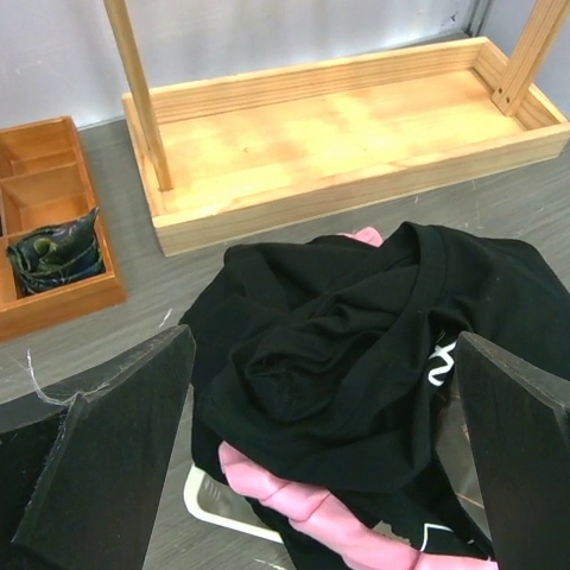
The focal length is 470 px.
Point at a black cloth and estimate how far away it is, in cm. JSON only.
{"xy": [325, 337], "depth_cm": 28.2}
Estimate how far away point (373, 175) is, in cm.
55.3
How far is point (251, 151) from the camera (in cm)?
62.2
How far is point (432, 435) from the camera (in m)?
0.231
